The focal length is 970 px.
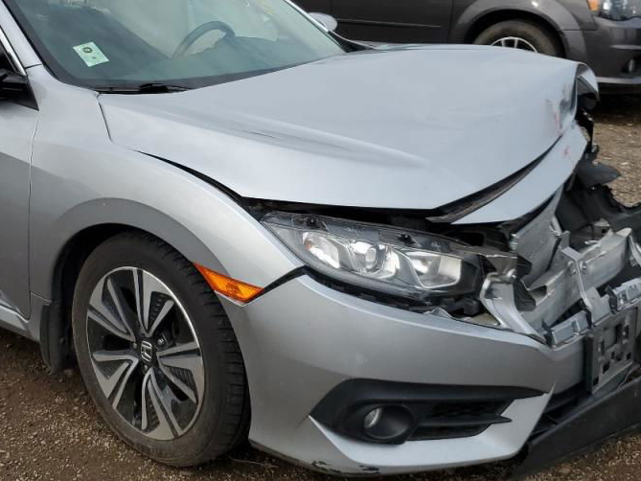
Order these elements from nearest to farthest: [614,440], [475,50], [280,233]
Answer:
[280,233] < [614,440] < [475,50]

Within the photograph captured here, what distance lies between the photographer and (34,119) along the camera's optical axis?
299 centimetres

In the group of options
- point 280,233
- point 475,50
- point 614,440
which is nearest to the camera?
point 280,233

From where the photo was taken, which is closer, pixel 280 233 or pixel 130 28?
pixel 280 233

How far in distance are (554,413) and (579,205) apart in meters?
0.94

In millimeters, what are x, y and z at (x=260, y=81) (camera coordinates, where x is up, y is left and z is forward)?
(531, 202, 3245)

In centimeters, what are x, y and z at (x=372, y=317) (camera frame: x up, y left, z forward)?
(-19, -12, 246)

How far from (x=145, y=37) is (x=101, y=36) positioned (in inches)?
6.7

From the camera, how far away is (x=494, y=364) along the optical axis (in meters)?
2.55

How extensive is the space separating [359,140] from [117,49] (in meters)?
1.06

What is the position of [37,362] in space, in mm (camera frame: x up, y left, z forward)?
(-466, 1071, 3622)

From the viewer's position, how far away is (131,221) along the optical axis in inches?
106

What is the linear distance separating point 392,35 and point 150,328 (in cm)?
556

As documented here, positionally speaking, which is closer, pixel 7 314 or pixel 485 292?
pixel 485 292

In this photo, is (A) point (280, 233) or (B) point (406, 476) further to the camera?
(B) point (406, 476)

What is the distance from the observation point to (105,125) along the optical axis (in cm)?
285

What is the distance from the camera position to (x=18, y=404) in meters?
3.32

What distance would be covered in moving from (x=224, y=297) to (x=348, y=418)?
443mm

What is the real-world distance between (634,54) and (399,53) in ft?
13.7

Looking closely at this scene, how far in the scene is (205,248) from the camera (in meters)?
2.56

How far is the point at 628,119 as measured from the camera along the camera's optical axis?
8.17 m

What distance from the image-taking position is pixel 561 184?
9.75ft

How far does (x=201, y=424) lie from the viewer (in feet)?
9.05
